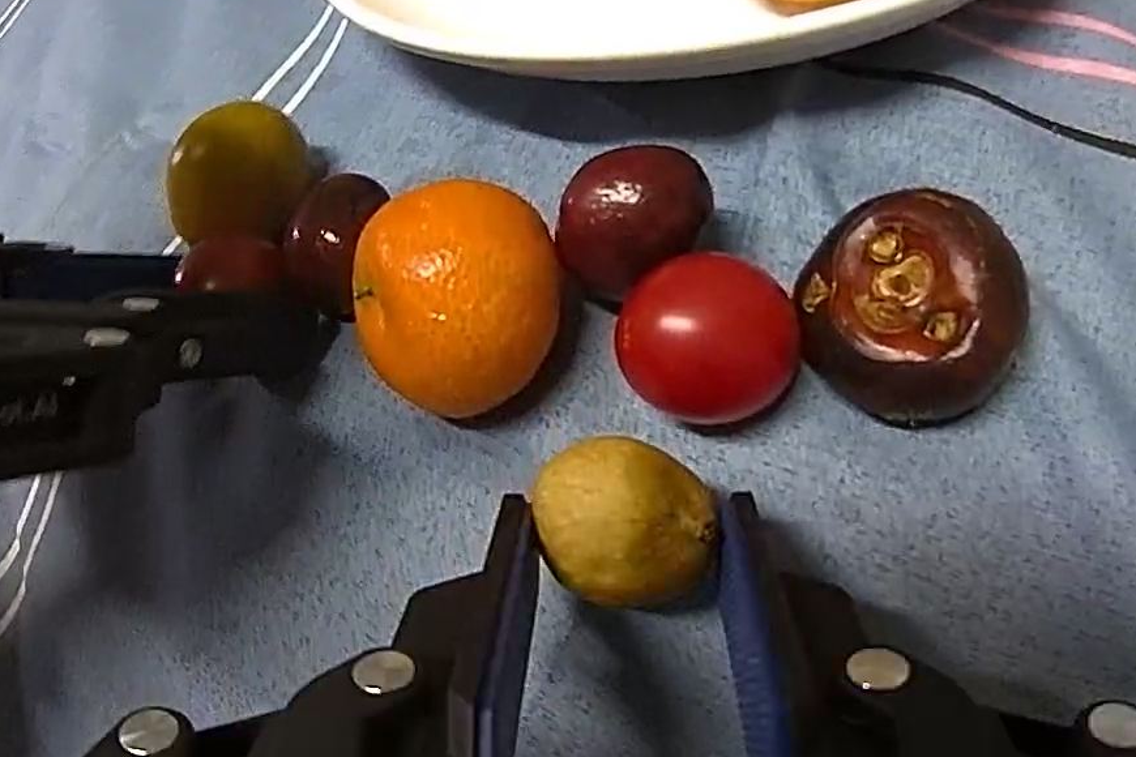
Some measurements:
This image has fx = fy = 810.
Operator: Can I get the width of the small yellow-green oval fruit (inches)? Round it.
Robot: 1 inch.
